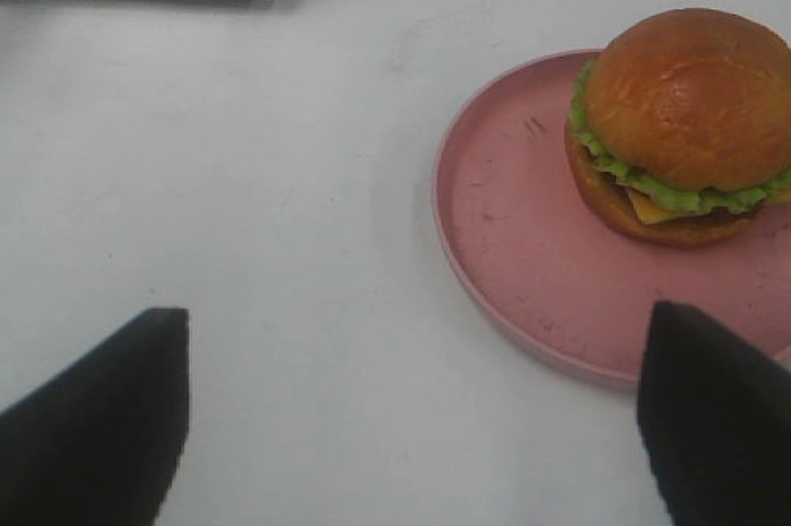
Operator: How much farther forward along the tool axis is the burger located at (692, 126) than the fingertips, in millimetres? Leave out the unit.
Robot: 235
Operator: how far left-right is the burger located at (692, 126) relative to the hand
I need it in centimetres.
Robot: 13.0 to the right
